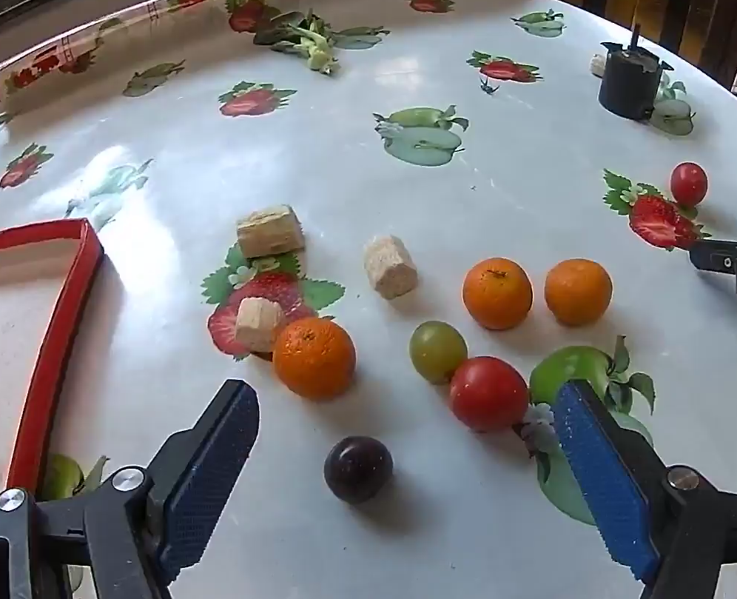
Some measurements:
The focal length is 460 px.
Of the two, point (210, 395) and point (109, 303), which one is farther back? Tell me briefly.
Point (109, 303) is further.
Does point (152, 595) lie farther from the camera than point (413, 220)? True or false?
False.
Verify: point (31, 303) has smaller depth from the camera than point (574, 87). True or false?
True.
